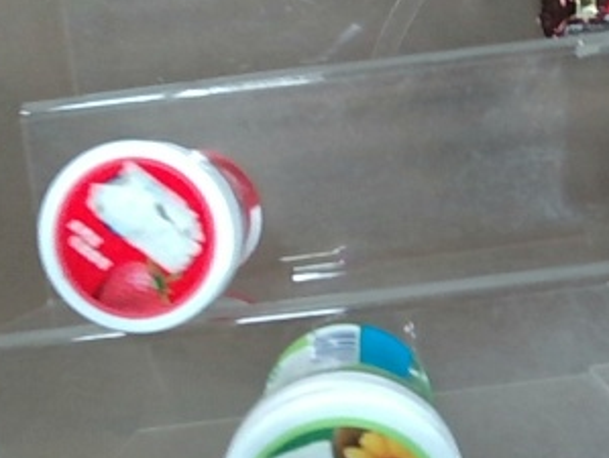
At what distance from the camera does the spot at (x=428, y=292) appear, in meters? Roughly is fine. ~0.24 m
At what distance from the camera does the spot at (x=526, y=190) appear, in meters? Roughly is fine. ~0.30 m
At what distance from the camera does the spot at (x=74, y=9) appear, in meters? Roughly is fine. ~0.39 m
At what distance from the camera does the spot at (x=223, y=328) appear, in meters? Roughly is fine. ~0.25 m
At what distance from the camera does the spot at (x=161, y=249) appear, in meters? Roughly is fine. ~0.22 m
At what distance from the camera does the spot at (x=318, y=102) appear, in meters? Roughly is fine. ~0.30 m
